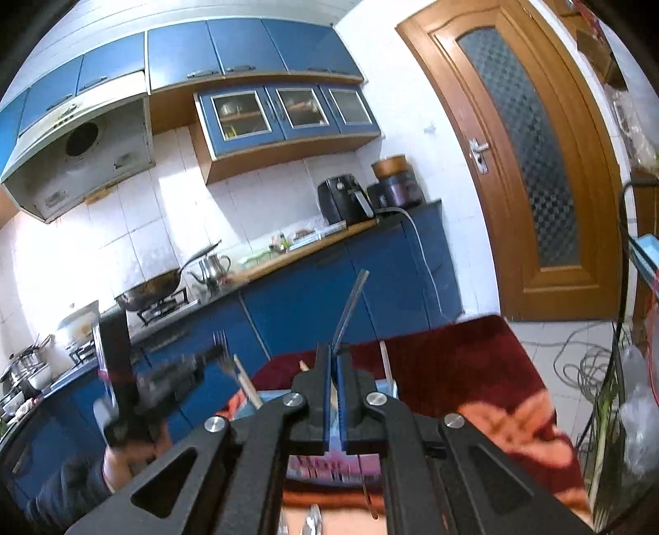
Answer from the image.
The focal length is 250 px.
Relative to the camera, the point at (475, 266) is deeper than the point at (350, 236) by 0.34 m.
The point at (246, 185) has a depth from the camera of 1.28 m.
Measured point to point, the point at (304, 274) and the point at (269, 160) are 0.76 m apart.
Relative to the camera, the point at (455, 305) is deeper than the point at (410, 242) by 0.27 m.
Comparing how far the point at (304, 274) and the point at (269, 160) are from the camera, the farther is the point at (269, 160).
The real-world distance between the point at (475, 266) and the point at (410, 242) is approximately 0.51 m.
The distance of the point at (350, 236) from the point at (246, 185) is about 0.70 m.
